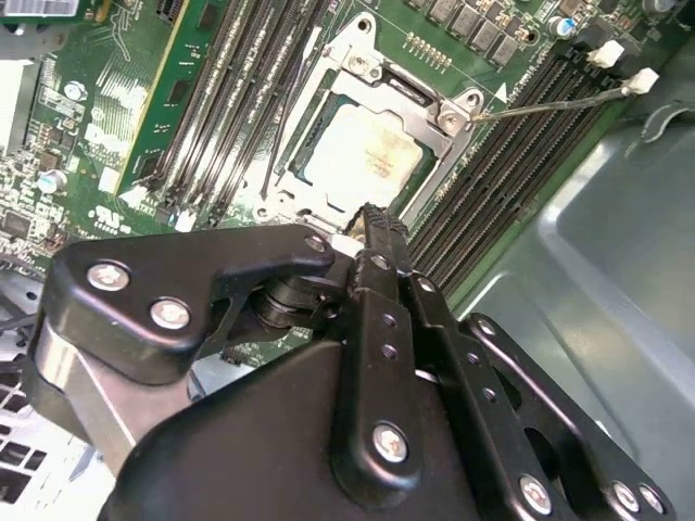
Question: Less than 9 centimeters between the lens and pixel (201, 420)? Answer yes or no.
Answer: yes

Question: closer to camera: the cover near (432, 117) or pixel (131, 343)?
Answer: pixel (131, 343)

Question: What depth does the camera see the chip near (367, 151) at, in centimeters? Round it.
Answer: approx. 19 centimeters

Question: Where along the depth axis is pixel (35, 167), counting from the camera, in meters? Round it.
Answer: approx. 0.20 meters

